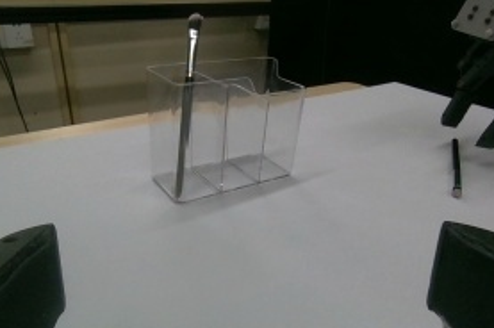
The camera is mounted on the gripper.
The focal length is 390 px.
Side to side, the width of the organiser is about 13.1 cm.
